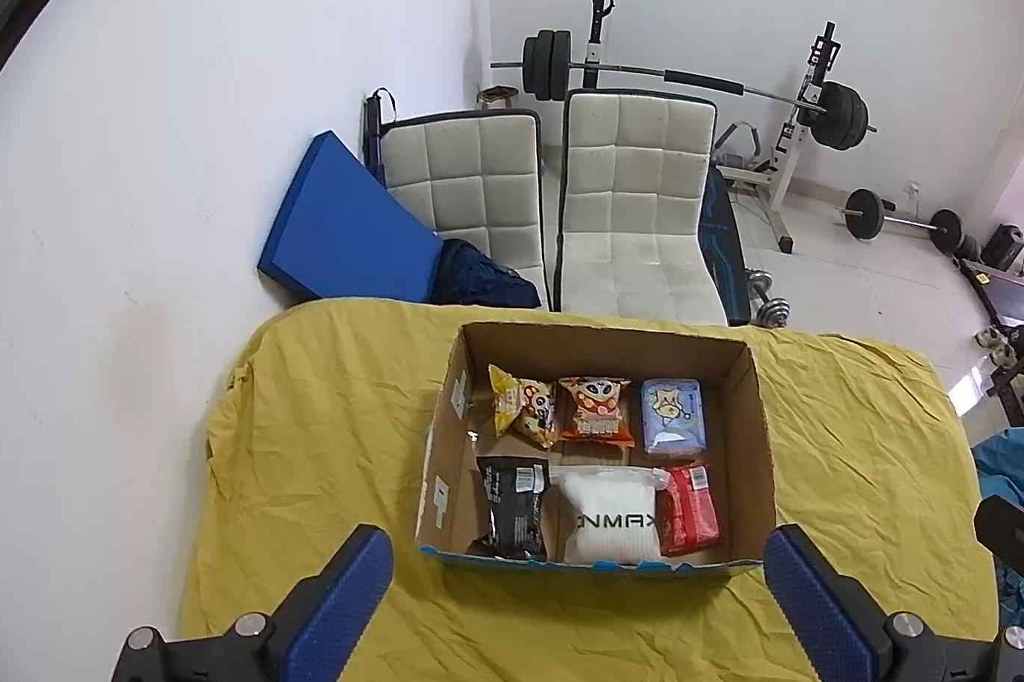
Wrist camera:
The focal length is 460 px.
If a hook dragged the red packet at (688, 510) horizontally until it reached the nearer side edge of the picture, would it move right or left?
Right.
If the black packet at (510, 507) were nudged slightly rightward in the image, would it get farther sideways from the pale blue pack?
No.
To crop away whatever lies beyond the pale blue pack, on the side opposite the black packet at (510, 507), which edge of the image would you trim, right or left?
Right.
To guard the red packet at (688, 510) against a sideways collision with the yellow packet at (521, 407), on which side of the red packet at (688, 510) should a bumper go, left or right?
Left.
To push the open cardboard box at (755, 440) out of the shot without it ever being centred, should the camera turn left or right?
Left.
